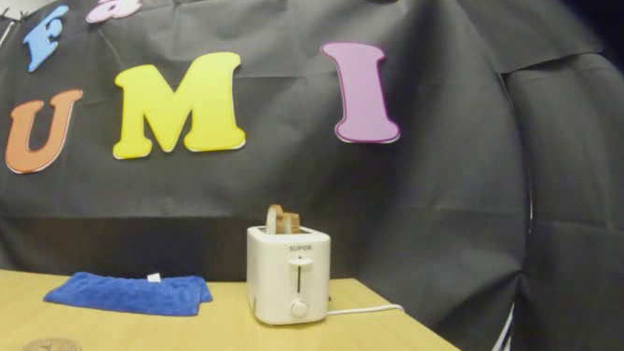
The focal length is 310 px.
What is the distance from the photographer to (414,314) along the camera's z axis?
28.26 inches

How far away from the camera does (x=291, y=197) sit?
74.2cm

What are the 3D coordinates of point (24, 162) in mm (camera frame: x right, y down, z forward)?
(-922, -134, 701)

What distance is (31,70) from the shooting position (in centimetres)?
77.8

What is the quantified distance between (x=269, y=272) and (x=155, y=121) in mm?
578

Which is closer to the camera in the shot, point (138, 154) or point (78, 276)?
point (78, 276)

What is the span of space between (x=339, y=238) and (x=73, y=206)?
0.758 meters

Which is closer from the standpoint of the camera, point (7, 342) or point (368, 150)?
point (7, 342)

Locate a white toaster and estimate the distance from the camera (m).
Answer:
[287,273], 0.460 m

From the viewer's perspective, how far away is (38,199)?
0.678 m

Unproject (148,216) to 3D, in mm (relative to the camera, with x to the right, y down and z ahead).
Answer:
(-416, 107, 702)

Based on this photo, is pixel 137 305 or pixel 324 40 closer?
pixel 137 305

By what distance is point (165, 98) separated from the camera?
2.517 ft

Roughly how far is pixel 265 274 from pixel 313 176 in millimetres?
341

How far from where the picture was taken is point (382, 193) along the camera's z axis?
0.757 meters

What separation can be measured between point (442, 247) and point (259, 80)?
2.177 feet

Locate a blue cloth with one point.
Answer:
(129,294)

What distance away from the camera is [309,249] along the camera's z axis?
0.473m

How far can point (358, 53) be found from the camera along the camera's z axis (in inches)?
30.90
